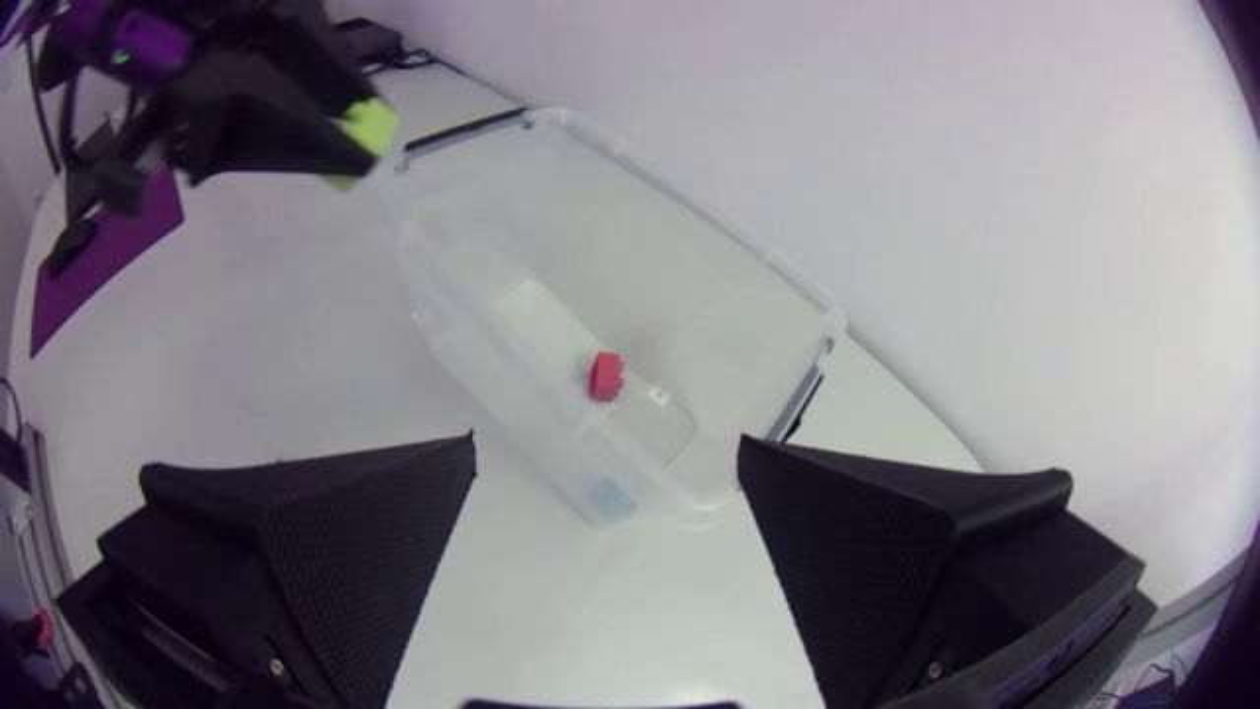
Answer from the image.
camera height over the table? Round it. The camera is at 34cm.
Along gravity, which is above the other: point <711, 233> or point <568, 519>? It's point <711, 233>.
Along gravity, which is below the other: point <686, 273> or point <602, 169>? Point <686, 273> is lower.
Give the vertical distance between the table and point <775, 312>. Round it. It's 14cm up.
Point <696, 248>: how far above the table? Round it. Its height is 14cm.
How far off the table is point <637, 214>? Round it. Its height is 14cm.
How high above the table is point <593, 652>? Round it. It's 0cm up.
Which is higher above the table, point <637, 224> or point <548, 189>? It's point <637, 224>.
